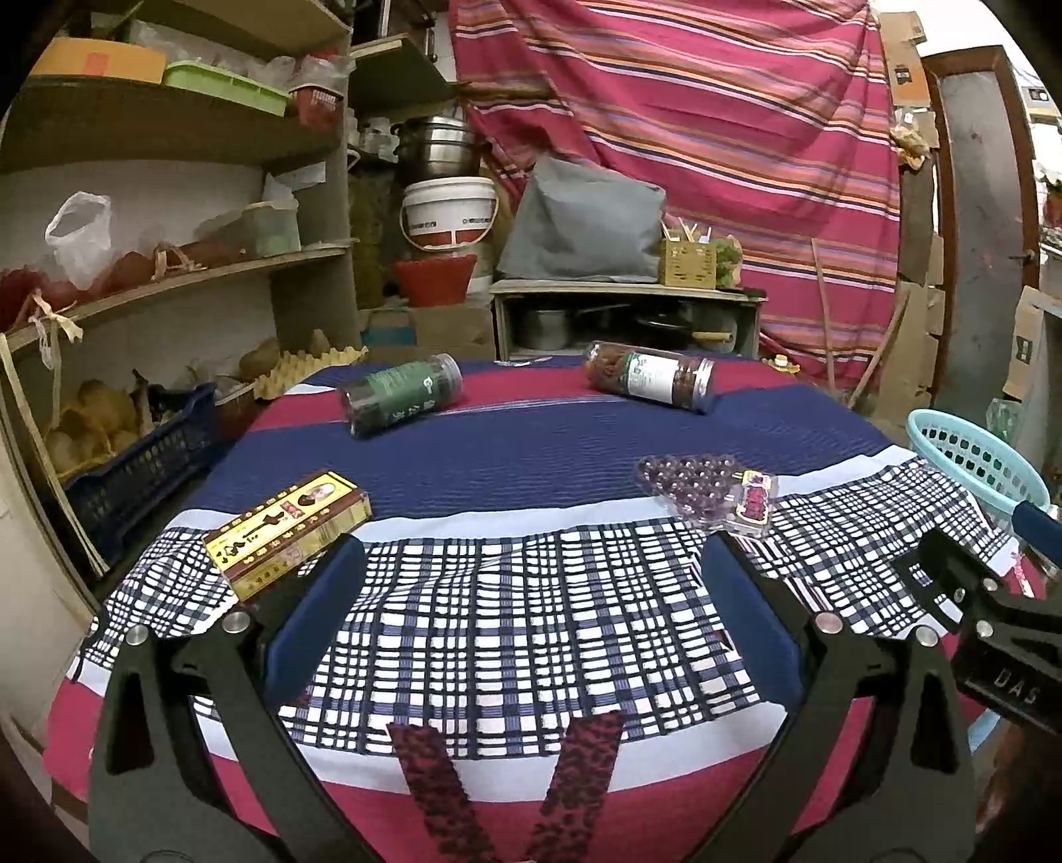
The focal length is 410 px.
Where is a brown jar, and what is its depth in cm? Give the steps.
Pixel: (658, 376)
Opposite edges: (644, 398), (653, 349)
Span in the image = √((653 − 644)² + (398 − 349)²) = 50 px
True span ≈ 5.4 cm
Depth = focal length × true span / span in the image = 410 × 5.4 / 50 = 44.3 cm
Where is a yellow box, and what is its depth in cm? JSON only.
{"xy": [263, 544], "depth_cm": 21.2}
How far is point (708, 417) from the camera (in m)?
0.402
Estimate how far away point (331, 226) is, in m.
0.838
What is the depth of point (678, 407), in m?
0.422
